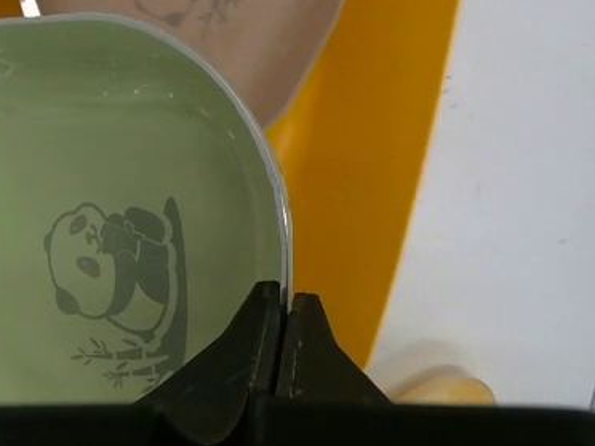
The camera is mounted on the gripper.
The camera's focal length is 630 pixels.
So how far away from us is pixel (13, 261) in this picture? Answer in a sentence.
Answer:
Pixel (13, 261) lies at roughly 0.182 meters from the camera.
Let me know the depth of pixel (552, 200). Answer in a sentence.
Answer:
The range from the camera to pixel (552, 200) is 0.544 meters.
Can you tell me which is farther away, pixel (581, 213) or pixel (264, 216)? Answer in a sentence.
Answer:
As for pixel (581, 213) and pixel (264, 216), the farther away is pixel (581, 213).
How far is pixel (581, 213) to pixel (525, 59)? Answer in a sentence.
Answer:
The direct distance between pixel (581, 213) and pixel (525, 59) works out to 0.158 meters.
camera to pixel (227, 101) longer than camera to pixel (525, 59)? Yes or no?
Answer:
No.
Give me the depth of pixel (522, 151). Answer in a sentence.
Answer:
Pixel (522, 151) lies at roughly 0.517 meters from the camera.
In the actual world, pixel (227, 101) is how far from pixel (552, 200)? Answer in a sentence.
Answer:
A string stretched from pixel (227, 101) to pixel (552, 200) would measure 0.453 meters.
